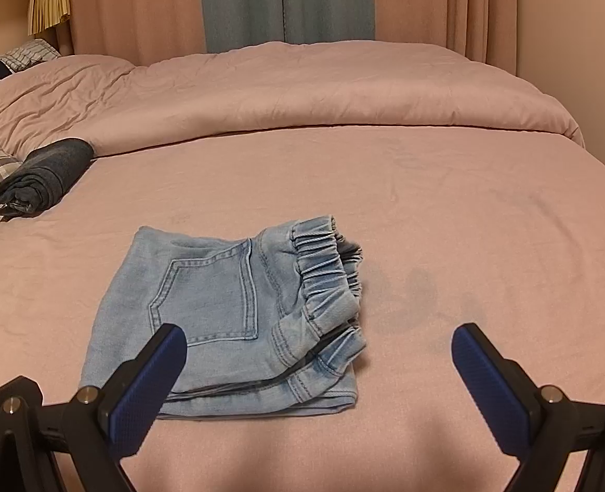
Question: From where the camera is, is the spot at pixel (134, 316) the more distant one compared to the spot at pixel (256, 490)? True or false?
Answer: True.

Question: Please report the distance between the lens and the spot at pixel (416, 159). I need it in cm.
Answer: 47.3

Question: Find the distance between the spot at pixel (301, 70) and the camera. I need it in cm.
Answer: 76.0

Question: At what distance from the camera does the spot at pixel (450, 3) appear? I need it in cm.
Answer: 93.7

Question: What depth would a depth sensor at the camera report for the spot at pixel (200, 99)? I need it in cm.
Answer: 61.9

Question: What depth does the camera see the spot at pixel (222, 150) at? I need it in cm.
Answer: 57.3

